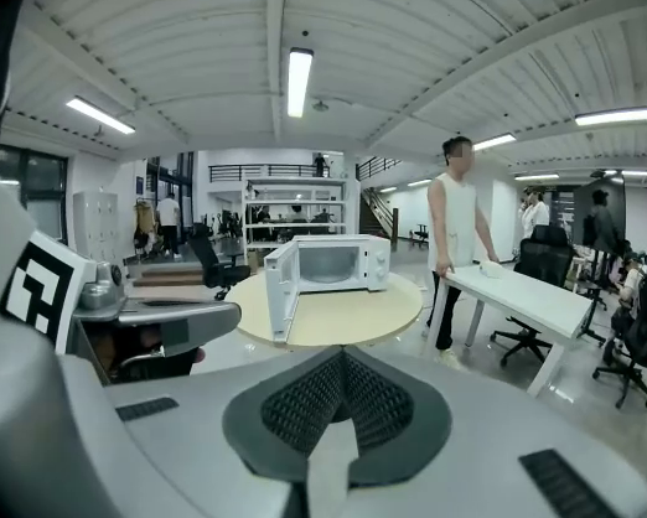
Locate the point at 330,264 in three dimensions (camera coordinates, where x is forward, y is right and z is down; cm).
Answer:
(109.0, 3.9, 3.3)

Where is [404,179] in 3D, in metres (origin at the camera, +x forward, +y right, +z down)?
(4.913, 2.354, -2.361)

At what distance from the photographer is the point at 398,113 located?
228.2 cm

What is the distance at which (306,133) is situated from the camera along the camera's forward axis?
3.39 metres

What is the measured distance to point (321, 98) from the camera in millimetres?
2077

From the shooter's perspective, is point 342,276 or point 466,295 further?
point 466,295

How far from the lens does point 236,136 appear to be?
323.5 cm

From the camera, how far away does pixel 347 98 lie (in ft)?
6.62

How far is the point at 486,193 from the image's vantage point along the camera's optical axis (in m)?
3.54

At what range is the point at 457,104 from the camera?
6.062 feet

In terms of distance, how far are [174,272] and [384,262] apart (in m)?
3.96

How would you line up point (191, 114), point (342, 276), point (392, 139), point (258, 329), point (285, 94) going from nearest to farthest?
point (258, 329), point (342, 276), point (285, 94), point (191, 114), point (392, 139)

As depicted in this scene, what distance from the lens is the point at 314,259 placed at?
1.09m

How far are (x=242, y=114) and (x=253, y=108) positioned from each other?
11.41 inches

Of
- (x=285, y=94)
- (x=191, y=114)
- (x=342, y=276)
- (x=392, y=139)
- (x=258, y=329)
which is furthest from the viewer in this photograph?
(x=392, y=139)

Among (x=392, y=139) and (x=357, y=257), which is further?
(x=392, y=139)

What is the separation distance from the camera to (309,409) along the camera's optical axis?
7.7cm

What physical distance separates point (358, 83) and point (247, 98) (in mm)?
1585

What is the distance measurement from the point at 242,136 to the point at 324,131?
1655 millimetres

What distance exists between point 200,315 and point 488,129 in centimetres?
442.0

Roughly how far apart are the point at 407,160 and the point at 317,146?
2.13m

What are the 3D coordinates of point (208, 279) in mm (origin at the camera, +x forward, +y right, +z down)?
(2320, -1518, 274)

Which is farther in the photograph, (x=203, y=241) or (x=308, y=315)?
(x=203, y=241)
